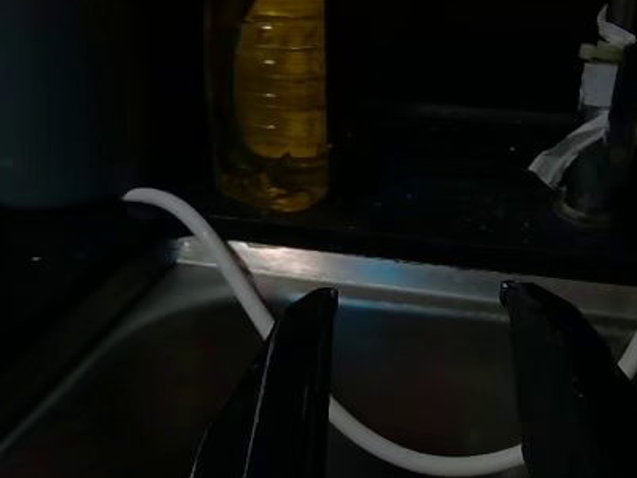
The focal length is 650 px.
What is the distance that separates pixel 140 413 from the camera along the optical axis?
364 millimetres

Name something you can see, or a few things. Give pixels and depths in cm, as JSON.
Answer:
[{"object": "tap", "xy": [620, 78], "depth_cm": 30.1}]

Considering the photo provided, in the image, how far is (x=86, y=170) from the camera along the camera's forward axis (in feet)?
1.35

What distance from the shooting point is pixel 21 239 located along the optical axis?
391 millimetres

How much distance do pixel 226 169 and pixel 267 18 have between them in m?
0.10

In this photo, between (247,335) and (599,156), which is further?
(247,335)

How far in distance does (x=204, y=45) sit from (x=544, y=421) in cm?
39.1

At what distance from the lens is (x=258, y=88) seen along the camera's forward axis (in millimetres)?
406

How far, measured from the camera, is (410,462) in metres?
0.36

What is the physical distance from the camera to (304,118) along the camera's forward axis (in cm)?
40.1

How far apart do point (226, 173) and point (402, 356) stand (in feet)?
0.55

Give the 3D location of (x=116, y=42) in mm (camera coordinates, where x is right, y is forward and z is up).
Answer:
(-122, 395, 120)

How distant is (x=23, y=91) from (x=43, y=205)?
2.84 inches

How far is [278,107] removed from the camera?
1.326 ft

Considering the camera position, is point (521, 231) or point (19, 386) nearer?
point (19, 386)

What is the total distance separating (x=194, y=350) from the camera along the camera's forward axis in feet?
1.26

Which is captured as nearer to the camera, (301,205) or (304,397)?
(304,397)

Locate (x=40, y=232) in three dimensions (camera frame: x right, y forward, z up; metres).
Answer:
(-0.166, 0.399, 0.005)
